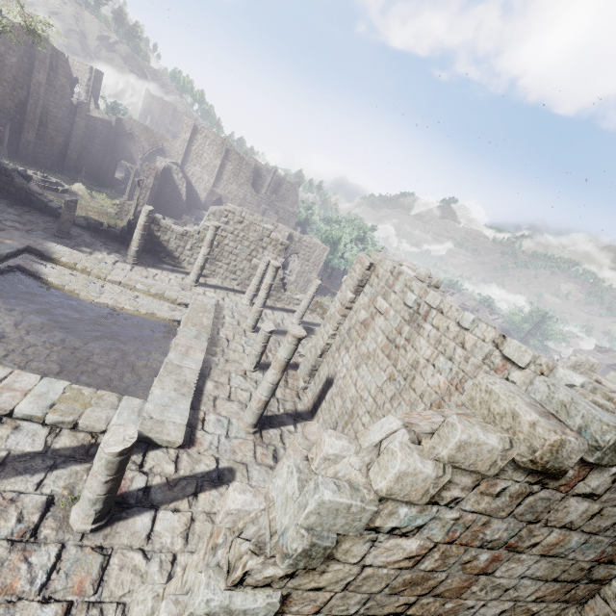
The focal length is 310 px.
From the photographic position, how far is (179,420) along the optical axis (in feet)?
29.4

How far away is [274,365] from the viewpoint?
378 inches

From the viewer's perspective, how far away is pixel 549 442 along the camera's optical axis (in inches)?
91.9

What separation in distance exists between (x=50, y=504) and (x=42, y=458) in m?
1.12

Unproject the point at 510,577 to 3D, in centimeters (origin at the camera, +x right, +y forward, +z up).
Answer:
(214, 325, -284)

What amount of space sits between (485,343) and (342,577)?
5.71 metres

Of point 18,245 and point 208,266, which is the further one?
point 208,266

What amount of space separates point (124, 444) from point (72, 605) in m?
2.57

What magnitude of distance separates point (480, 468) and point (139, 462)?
26.5 ft

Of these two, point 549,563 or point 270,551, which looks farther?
point 549,563

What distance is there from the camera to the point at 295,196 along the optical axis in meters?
54.2

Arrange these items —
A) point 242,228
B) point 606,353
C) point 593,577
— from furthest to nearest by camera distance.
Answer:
point 606,353 → point 242,228 → point 593,577

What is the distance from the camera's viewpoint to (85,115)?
1458 inches

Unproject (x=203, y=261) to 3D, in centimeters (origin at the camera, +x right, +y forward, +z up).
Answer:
(-611, 1803, 273)

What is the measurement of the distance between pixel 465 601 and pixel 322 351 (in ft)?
33.3

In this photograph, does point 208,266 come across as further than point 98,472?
Yes

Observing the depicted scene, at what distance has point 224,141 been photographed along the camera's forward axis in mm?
45469

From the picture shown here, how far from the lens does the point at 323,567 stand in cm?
261

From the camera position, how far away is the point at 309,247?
1345 inches

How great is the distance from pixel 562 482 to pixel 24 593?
7792 millimetres

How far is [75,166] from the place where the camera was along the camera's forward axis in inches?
1554

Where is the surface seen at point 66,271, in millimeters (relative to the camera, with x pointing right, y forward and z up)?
(-11021, 14078, 1650)

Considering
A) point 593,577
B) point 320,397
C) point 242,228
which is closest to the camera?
point 593,577
